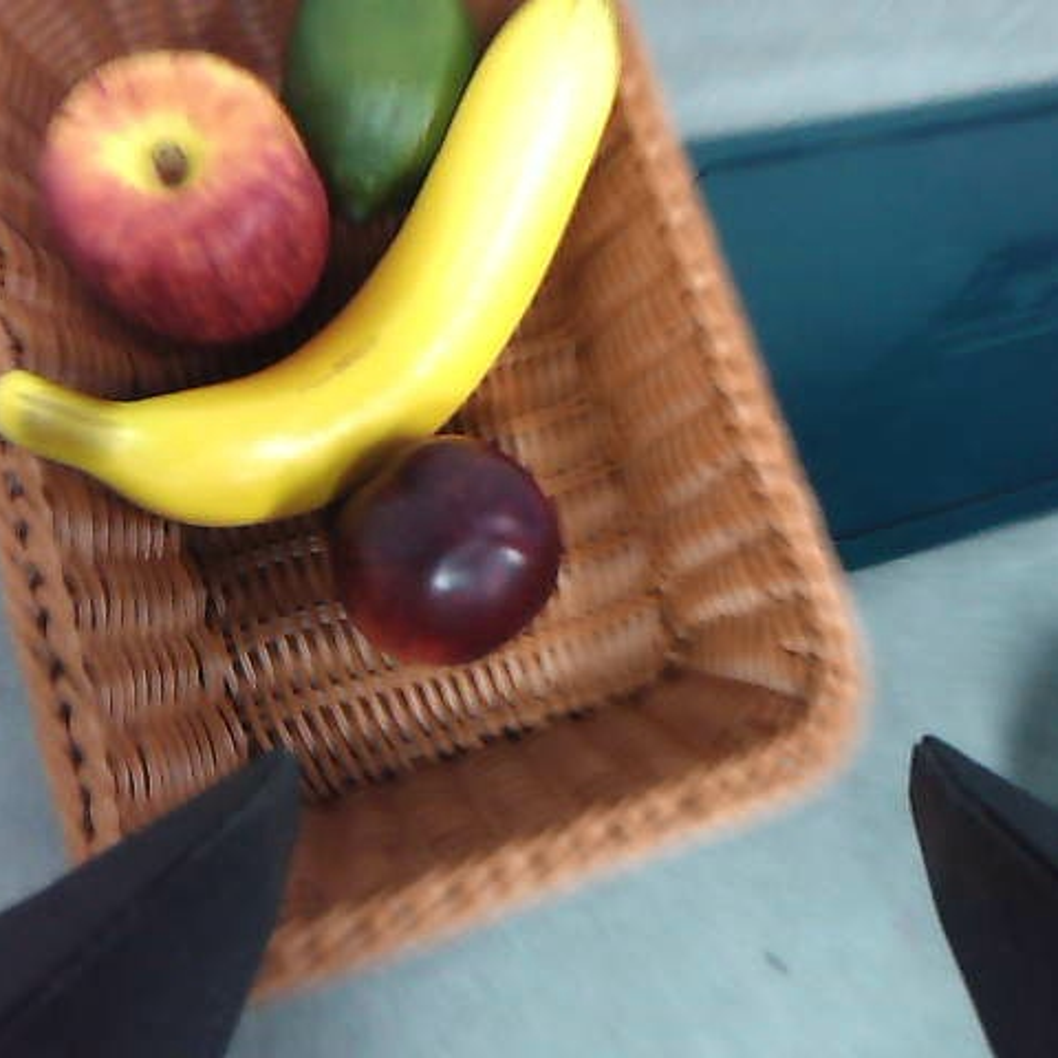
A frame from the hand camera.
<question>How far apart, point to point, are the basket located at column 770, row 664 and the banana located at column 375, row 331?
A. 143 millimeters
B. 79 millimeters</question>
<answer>A. 143 millimeters</answer>
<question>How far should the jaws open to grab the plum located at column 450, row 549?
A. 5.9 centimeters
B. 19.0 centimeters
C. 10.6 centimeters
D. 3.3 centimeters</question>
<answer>A. 5.9 centimeters</answer>
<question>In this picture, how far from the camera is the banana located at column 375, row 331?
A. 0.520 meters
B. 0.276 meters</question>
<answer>B. 0.276 meters</answer>
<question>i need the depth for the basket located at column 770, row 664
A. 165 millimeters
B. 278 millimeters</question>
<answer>B. 278 millimeters</answer>
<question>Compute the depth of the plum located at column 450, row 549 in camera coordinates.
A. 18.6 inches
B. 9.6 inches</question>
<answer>B. 9.6 inches</answer>
